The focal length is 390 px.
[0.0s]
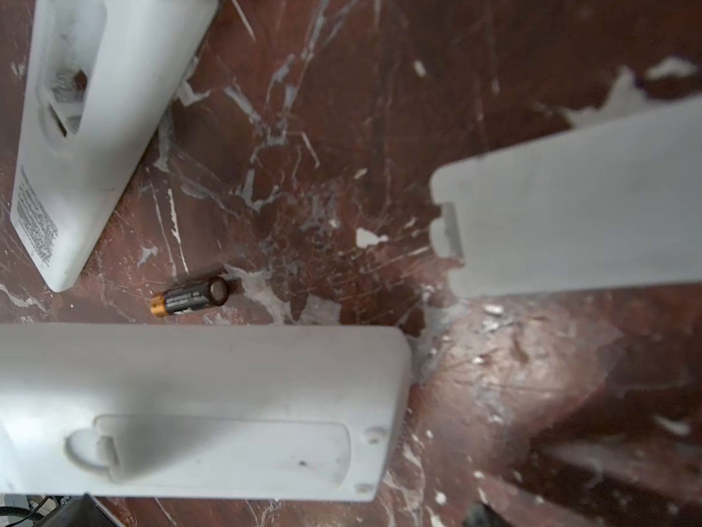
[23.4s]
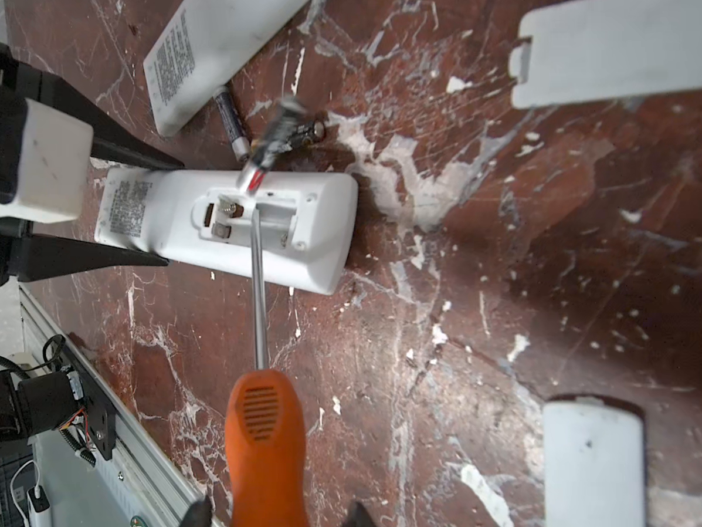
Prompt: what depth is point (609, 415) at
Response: Approximately 0.136 m.

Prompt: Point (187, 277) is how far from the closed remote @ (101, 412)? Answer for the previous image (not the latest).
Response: Approximately 0.075 m.

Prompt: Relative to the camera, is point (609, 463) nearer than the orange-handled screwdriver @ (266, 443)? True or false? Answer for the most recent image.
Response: False.

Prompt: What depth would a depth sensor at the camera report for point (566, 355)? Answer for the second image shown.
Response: Approximately 0.145 m.

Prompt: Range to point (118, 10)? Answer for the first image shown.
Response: Approximately 0.089 m.

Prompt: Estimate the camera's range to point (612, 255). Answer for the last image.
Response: Approximately 0.136 m.

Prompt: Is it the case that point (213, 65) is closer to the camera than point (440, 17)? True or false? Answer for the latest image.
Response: False.

